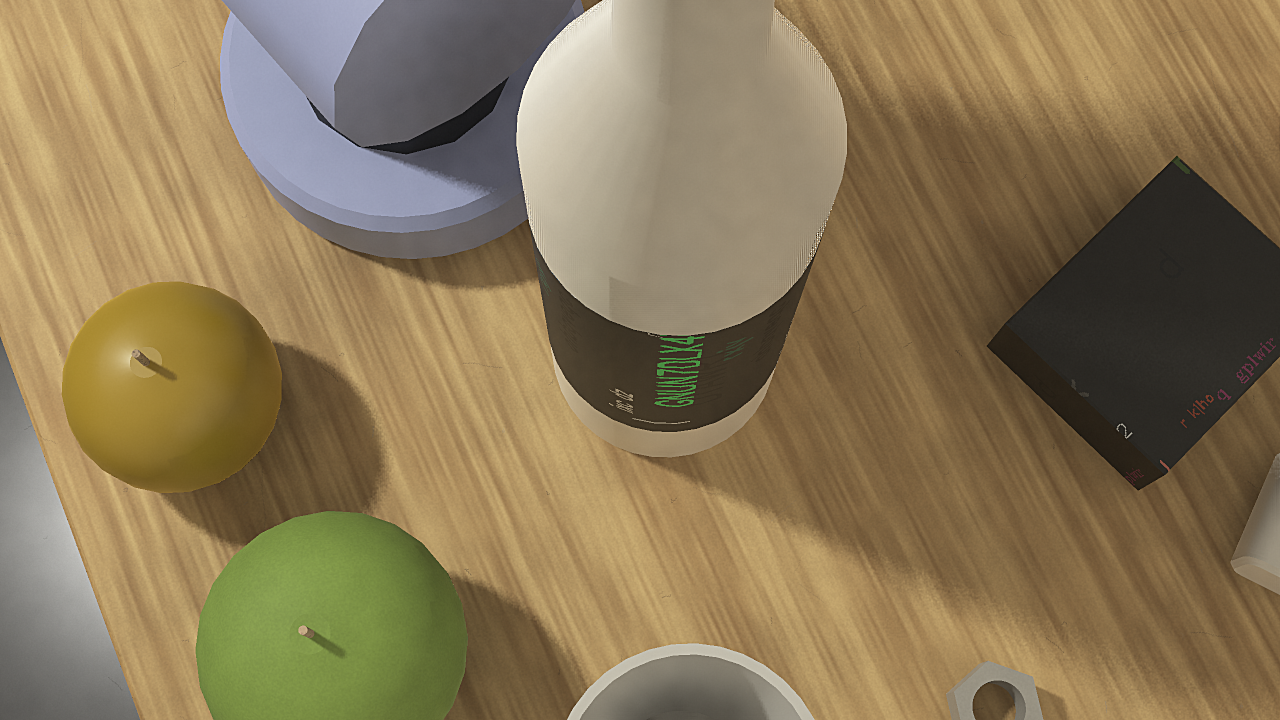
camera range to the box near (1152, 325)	52 cm
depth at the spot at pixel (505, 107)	53 cm
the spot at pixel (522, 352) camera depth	55 cm
